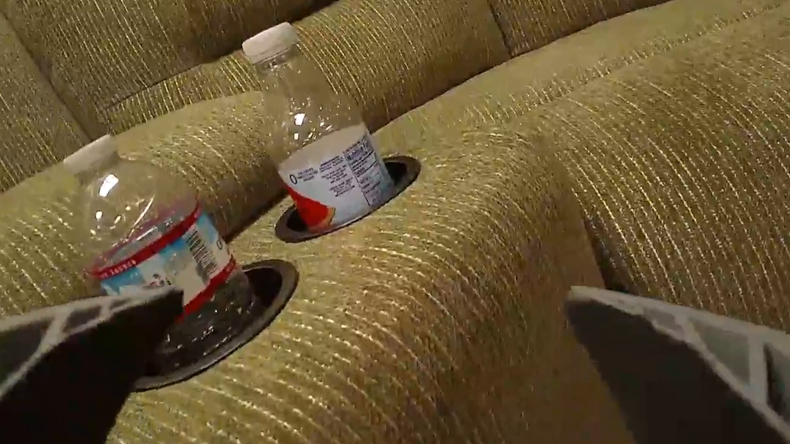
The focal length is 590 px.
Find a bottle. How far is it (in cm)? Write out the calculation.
Location: (321, 147)
Edge pixels: (268, 145), (352, 104)
Apparent span = √((352 − 268)² + (145 − 104)²) = 93 px
True span ≈ 6.1 cm
Distance from the camera = focal length × true span / apparent span = 590 × 6.1 / 93 = 38.7 cm
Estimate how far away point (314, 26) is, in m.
0.85
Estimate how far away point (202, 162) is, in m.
0.43
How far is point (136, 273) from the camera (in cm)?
27.9
